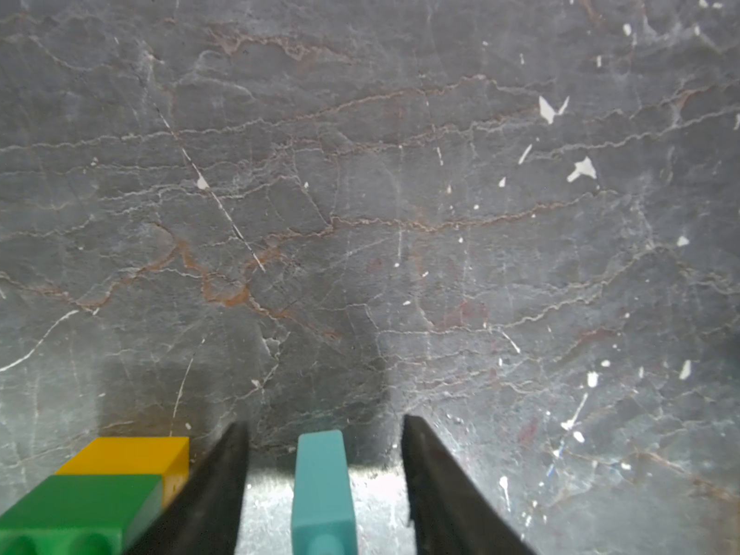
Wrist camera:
Q: Suppose the green brick at (75, 514) and the light blue lego brick at (322, 485) swapped positions. From the camera's view, which side of the green brick at (75, 514) would the light blue lego brick at (322, 485) sit on, right or left?
A: Left
Q: If a robot sorting these two by position mixed up its rule and ordered them left-to-right instead of right-to-left, which comes first, the green brick at (75, 514) or the light blue lego brick at (322, 485)?
A: The green brick
